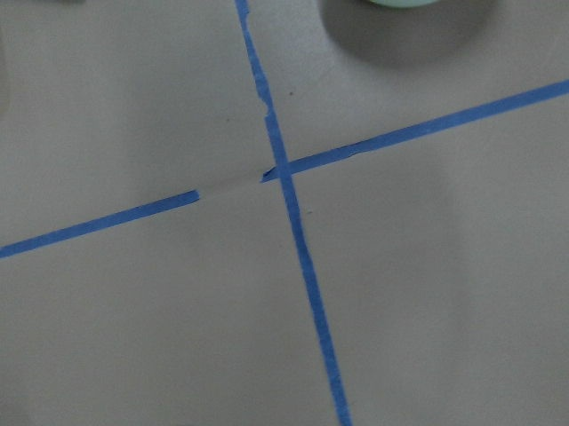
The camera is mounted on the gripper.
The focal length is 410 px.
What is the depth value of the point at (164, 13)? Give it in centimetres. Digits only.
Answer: 34.7
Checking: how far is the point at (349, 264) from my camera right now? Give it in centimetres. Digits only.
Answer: 31.3
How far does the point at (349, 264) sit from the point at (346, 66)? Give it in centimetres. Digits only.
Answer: 15.5
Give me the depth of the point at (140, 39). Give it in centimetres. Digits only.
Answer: 34.9
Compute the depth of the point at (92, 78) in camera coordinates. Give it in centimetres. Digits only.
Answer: 35.3
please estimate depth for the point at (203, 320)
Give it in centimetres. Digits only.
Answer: 32.8
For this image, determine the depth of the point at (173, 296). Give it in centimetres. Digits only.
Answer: 33.3
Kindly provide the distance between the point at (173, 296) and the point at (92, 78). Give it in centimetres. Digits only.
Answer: 20.0
